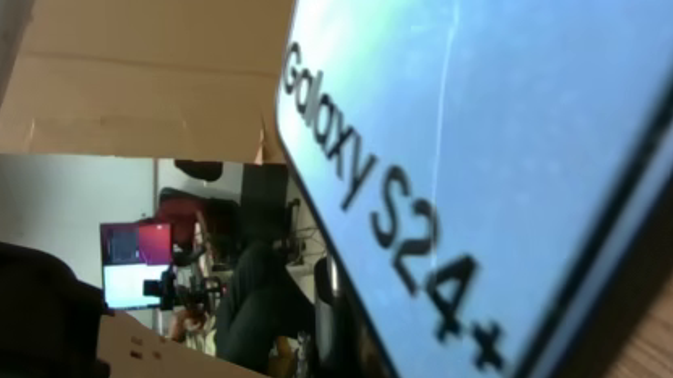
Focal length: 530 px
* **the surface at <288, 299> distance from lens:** 5.9ft
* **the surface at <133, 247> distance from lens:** 8.1ft
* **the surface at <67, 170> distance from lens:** 10.6ft
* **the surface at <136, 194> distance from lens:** 10.8ft
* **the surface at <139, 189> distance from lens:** 10.8ft
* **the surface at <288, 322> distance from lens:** 5.8ft
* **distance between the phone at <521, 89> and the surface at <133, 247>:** 8.6ft
